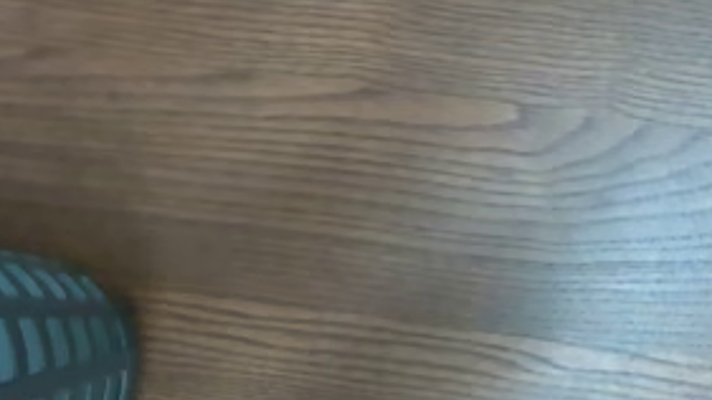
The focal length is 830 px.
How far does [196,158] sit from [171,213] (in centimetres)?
3.3

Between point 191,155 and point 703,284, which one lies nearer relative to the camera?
point 703,284

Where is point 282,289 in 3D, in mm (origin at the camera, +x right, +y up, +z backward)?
(-37, -48, -452)

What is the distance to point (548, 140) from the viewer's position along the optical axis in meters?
0.433

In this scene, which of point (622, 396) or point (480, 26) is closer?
point (622, 396)

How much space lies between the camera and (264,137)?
46.0 centimetres

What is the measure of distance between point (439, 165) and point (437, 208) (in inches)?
0.91

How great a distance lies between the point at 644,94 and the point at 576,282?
107 millimetres

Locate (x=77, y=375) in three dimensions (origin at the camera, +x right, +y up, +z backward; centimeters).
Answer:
(-11.5, -7.4, -36.5)

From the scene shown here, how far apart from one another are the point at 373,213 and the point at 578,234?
4.34 inches

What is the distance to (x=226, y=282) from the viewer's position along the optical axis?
457 mm

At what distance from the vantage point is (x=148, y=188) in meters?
0.468

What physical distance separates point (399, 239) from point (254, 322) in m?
0.089

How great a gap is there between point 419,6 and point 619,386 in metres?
0.231

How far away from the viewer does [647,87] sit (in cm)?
42.7

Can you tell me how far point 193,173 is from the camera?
465 millimetres

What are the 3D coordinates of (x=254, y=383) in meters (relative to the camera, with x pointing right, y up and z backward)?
(-0.052, -0.098, -0.450)

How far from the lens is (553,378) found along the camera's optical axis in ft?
1.389

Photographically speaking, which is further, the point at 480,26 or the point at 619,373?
the point at 480,26

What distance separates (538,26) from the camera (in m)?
0.439

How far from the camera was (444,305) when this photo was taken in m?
0.436
